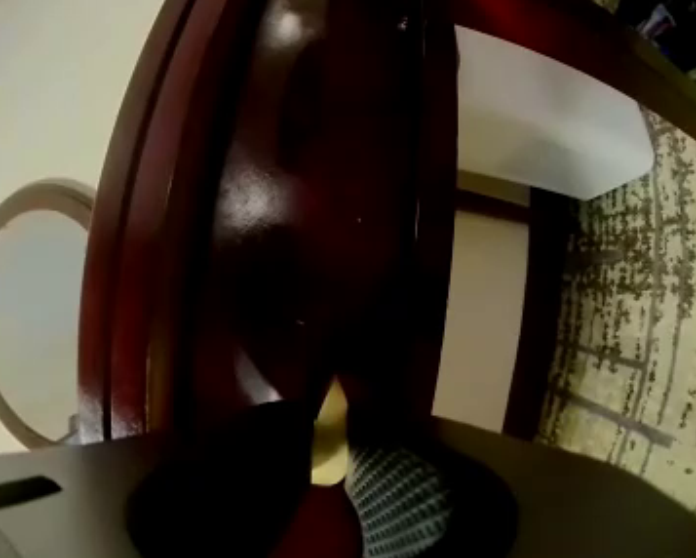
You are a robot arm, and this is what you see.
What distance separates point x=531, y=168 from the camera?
I'd say 56.0 centimetres.
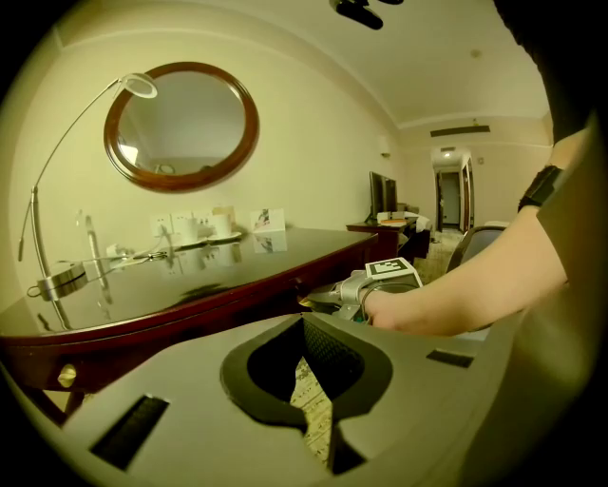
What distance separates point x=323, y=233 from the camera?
I'd say 54.0 centimetres.
